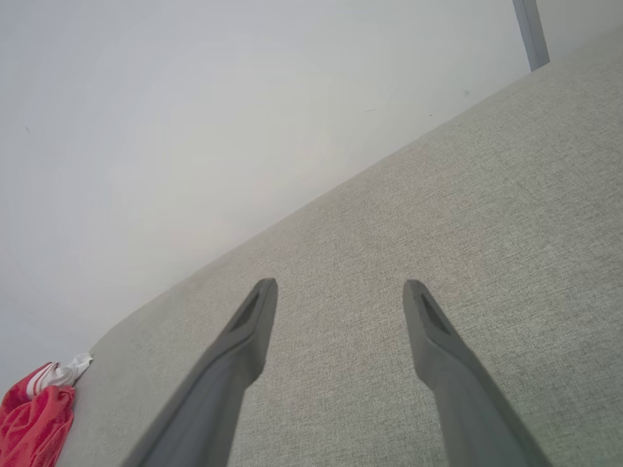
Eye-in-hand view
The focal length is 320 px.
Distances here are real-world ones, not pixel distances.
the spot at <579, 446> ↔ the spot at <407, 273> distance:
12.9 cm
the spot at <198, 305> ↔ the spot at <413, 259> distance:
29.1 cm
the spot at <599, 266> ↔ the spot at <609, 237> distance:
2.0 cm
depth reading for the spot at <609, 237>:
15.8 cm
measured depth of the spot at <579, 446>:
11.6 cm
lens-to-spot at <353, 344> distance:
21.4 cm
